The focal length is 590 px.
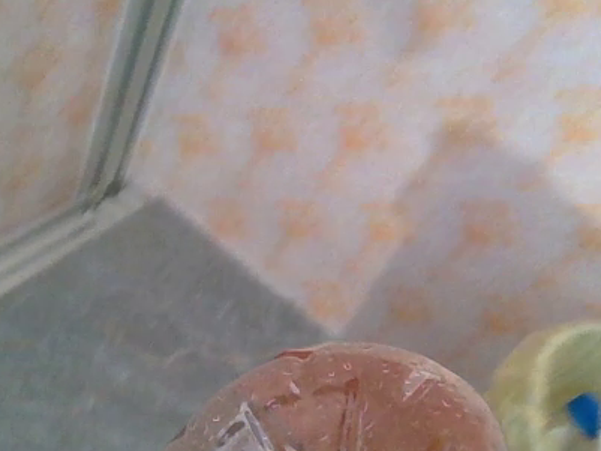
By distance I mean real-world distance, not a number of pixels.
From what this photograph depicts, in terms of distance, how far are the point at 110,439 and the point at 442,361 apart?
1.100 ft

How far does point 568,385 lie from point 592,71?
22.9cm

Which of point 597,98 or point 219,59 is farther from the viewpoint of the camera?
point 219,59

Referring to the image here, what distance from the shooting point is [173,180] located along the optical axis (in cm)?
66.8

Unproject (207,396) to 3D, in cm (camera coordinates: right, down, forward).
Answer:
(-8.6, 15.8, 53.6)

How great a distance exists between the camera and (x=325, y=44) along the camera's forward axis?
52.1 centimetres

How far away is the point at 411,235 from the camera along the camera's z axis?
562 mm

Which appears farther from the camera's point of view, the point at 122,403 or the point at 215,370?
the point at 215,370

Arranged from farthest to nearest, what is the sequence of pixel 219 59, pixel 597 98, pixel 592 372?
pixel 219 59 → pixel 597 98 → pixel 592 372

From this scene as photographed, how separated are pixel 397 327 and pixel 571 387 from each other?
0.766ft

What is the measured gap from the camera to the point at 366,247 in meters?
0.590

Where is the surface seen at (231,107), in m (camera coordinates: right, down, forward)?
(-0.067, -0.115, 0.593)

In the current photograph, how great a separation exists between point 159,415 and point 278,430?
46.0 centimetres

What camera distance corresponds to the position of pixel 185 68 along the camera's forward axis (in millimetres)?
599

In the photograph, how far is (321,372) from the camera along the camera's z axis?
84mm

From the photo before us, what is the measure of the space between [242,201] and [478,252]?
0.252 metres

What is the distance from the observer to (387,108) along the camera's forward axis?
520 millimetres

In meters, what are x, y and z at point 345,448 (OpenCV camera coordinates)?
(0.006, 0.030, 0.077)

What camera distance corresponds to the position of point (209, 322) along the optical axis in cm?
59.4

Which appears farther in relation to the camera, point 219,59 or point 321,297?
point 321,297

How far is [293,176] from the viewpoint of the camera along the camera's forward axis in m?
0.594

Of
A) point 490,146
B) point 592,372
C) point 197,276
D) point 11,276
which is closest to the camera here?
point 592,372

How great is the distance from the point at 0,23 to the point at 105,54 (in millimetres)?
133
